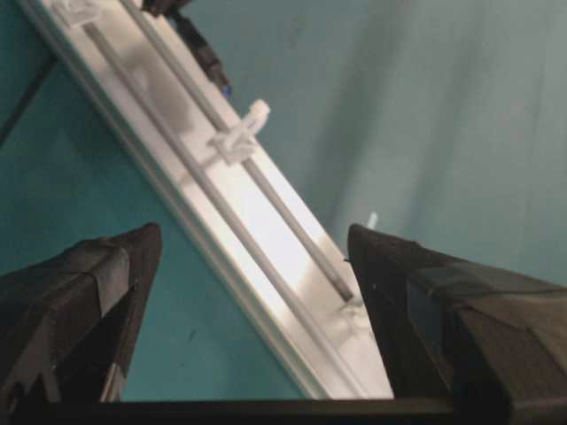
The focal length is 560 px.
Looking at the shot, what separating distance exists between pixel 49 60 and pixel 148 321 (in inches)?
6.47

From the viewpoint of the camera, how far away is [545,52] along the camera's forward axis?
490mm

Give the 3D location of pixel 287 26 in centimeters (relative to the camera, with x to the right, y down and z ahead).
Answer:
(1.0, -13.0, 40.1)

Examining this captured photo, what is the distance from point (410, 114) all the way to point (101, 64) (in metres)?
0.222

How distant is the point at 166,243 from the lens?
1.050 feet

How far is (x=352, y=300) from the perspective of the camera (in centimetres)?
31.3

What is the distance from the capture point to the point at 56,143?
0.316 m

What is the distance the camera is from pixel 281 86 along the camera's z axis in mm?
382

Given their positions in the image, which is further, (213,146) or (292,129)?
(292,129)

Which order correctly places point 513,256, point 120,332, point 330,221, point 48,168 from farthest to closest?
point 513,256 → point 330,221 → point 48,168 → point 120,332

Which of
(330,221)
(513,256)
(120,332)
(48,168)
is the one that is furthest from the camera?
(513,256)

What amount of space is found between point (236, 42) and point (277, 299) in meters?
0.182

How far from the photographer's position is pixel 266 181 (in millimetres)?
324

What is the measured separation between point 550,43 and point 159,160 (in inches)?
15.03

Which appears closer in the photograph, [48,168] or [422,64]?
[48,168]

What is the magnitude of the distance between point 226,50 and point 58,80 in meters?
0.110

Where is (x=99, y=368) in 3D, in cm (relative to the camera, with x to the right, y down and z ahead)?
(-3.8, 3.5, 12.5)

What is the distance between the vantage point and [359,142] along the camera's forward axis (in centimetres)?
39.0

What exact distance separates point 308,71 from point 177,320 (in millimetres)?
195

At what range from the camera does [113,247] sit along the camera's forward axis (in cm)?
12.5

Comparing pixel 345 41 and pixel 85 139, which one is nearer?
pixel 85 139

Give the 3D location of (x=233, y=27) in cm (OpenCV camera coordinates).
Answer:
(-2.7, -12.3, 38.4)

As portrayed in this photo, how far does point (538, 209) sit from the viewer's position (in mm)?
427
